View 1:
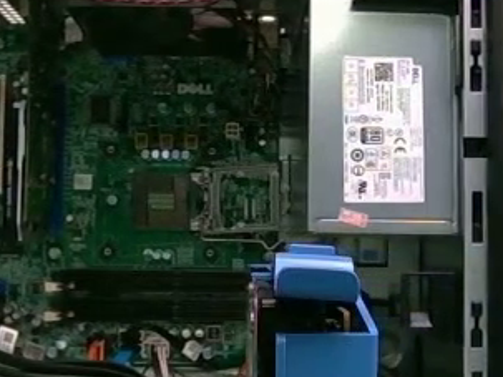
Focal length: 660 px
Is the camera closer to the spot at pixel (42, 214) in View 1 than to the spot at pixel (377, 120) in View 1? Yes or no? no
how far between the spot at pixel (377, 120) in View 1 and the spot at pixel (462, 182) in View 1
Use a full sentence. The direct distance between the spot at pixel (377, 120) in View 1 and the spot at pixel (462, 182) in View 1 works out to 5cm.
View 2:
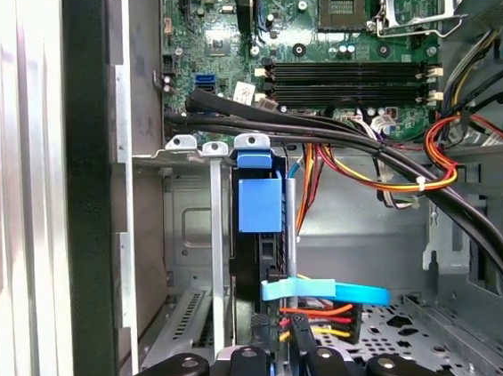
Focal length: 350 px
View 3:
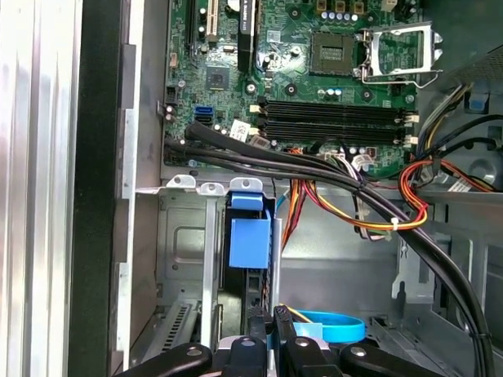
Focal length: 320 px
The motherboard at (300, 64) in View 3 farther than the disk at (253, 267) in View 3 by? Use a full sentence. Along the depth axis, the motherboard at (300, 64) in View 3 lies beyond the disk at (253, 267) in View 3 by 14cm.
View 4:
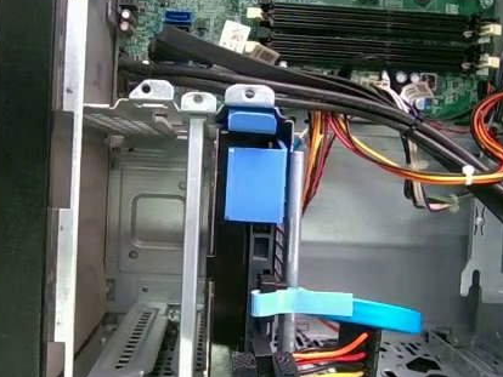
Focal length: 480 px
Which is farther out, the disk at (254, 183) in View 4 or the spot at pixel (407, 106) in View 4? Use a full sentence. Measured from the camera, the farther of the disk at (254, 183) in View 4 and the spot at pixel (407, 106) in View 4 is the spot at pixel (407, 106) in View 4.
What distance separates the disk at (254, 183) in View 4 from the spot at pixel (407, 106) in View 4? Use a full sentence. distance from the disk at (254, 183) in View 4 to the spot at pixel (407, 106) in View 4 is roughly 14cm
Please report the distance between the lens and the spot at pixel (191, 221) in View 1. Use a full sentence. The spot at pixel (191, 221) in View 1 has a depth from the camera of 48cm.
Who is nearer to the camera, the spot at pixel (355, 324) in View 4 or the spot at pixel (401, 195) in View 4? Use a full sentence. Of the spot at pixel (355, 324) in View 4 and the spot at pixel (401, 195) in View 4, the camera is closer to the spot at pixel (355, 324) in View 4.
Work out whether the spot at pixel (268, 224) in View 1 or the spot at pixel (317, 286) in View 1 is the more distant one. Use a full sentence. Between the spot at pixel (317, 286) in View 1 and the spot at pixel (268, 224) in View 1, the one that lies farther from the camera is the spot at pixel (268, 224) in View 1.
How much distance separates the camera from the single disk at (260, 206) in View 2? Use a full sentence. The picture puts the single disk at (260, 206) in View 2 at a depth of 17cm.
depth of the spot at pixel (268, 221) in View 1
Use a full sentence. The z-distance from the camera to the spot at pixel (268, 221) in View 1 is 48cm.
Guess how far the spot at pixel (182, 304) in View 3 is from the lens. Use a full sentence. The z-distance from the camera to the spot at pixel (182, 304) in View 3 is 31cm.
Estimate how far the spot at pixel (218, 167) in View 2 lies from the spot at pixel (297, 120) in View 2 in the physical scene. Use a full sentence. Taking depth into account, the spot at pixel (297, 120) in View 2 and the spot at pixel (218, 167) in View 2 are 9cm apart.
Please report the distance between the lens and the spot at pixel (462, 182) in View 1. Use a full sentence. From the lens, the spot at pixel (462, 182) in View 1 is about 34cm away.
